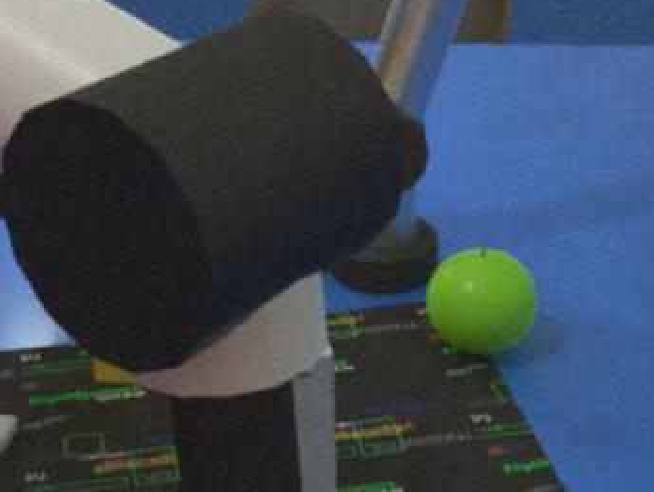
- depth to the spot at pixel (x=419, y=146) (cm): 117.5
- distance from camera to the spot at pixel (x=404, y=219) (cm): 122.2
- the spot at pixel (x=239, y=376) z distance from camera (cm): 57.5
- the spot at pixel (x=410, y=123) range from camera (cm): 116.6
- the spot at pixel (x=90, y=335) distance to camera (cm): 57.3
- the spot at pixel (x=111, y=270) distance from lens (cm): 55.1
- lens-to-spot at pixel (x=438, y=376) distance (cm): 111.8
